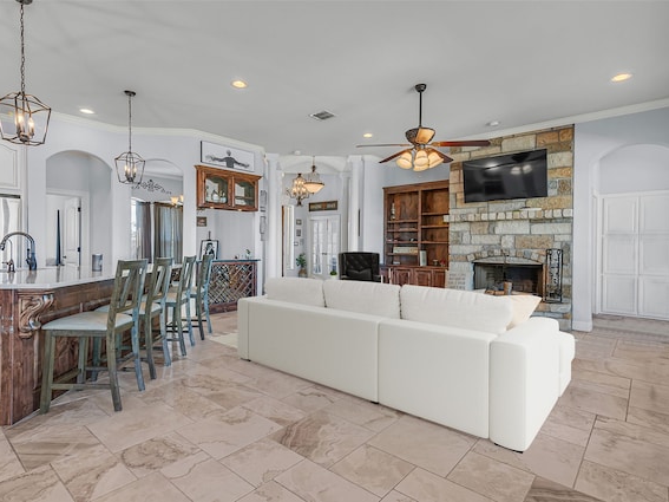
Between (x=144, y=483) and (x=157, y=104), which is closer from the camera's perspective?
(x=144, y=483)

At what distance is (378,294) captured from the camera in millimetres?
2717

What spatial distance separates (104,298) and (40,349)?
29.8 inches

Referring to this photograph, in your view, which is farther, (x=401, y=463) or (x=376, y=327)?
(x=376, y=327)

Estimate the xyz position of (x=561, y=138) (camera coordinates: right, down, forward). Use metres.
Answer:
(3.14, -1.55, 5.16)

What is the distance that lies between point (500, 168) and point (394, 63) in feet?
9.57

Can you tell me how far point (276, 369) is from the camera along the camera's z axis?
130 inches

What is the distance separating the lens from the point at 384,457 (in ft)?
6.54

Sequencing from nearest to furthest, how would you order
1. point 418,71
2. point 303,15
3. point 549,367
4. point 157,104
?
point 549,367
point 303,15
point 418,71
point 157,104

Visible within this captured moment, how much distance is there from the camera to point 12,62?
11.4ft

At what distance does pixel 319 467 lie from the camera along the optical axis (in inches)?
75.1

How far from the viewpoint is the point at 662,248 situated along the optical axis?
5544 millimetres

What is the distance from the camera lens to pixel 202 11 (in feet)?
8.91

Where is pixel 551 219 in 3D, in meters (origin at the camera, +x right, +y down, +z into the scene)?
(3.06, -0.45, 5.23)

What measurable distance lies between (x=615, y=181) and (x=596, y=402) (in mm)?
4652

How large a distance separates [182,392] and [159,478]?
110 cm

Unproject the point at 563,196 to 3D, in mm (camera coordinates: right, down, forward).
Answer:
(3161, -749, 5134)

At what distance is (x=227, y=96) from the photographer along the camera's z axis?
431 cm

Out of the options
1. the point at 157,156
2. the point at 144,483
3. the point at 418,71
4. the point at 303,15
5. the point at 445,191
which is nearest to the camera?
the point at 144,483

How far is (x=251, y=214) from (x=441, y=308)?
16.4 ft

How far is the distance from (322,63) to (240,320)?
256 centimetres

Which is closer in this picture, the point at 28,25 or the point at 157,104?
the point at 28,25

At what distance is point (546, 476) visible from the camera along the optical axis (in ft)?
6.03
